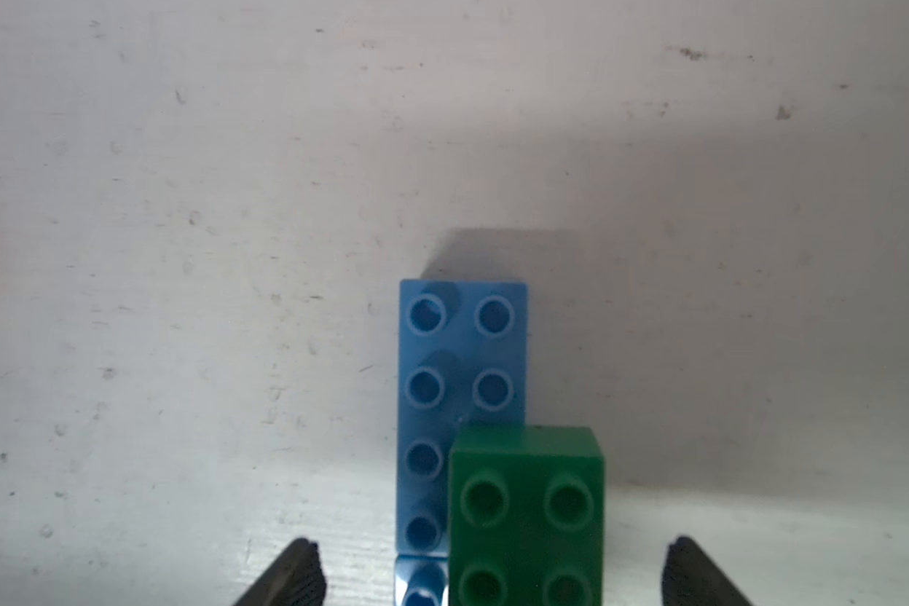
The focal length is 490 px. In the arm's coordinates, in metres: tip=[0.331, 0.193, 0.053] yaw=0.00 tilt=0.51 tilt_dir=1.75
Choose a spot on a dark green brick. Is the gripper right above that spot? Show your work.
Dark green brick: at (524, 578)
Spot straight below the gripper: (497, 559)
Offset right in the image ≈ 0.005 m
Offset up in the image ≈ -0.003 m
Image right, in the arm's axes = (cos(yaw), sin(yaw)) = (cos(0.00), sin(0.00)) = (1.000, 0.000)
Image up, in the arm's axes = (-sin(yaw), cos(yaw)) = (0.000, 1.000)
Move = offset right × image right + offset up × image up = 0.005 × (1.000, 0.000) + (-0.003) × (0.000, 1.000) = (0.005, -0.003) m
New position = tip + move = (0.331, 0.193) + (0.005, -0.003) = (0.336, 0.190) m
Distance to move = √(0.005² + (-0.003)²) = 0.006 m
Lined up (within 0.02 m)? 0.006 < 0.02, so yes
